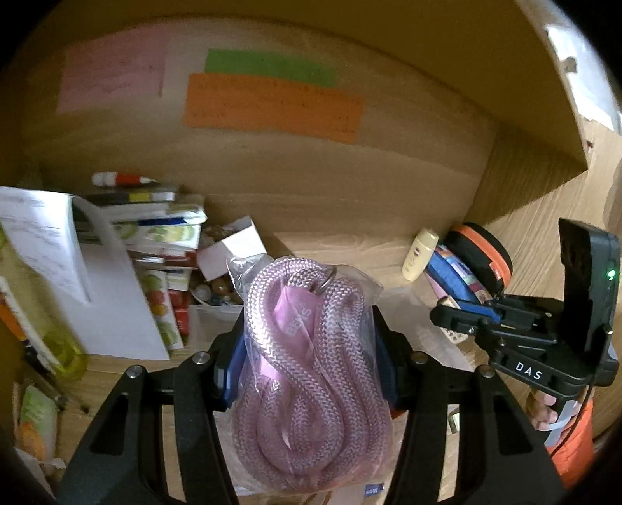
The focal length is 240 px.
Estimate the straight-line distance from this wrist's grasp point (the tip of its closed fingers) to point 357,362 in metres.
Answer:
0.05

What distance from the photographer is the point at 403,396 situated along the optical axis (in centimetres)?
6.4

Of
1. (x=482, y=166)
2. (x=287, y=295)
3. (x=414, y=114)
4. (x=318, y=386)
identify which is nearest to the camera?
(x=318, y=386)

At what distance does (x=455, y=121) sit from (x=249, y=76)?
31.4 centimetres

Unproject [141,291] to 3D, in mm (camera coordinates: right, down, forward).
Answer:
(-137, 32, 156)

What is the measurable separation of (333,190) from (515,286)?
383 millimetres

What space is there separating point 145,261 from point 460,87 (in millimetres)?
425

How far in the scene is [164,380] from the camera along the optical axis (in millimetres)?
67

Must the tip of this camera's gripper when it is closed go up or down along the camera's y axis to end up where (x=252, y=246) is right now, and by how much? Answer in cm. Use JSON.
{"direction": "up", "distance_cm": 4.0}

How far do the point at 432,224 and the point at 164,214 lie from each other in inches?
17.01

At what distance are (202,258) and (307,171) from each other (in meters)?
0.16

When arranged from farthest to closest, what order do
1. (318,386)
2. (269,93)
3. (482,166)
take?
(482,166), (269,93), (318,386)

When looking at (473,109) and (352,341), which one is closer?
(352,341)

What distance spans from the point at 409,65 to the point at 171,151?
1.032 ft

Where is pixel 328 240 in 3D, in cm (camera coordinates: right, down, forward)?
(2.5, -1.8, 35.8)

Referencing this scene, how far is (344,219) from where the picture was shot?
1.129 feet

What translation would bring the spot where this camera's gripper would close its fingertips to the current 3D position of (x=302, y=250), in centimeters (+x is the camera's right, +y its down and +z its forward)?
(-1.3, -3.7, 22.3)

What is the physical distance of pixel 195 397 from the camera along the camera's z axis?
0.183 feet

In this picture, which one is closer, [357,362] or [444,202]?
[357,362]

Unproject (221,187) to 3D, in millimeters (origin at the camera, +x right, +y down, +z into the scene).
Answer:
(-105, -76, 259)

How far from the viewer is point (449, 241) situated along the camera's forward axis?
0.41m

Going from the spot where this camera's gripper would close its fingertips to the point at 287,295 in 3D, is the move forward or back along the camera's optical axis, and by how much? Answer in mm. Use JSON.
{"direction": "back", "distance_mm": 21}

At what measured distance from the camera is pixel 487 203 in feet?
1.24

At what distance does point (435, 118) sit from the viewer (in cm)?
28.3

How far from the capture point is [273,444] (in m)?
0.07

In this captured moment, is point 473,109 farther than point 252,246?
Yes

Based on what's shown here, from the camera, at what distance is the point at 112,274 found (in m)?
0.14
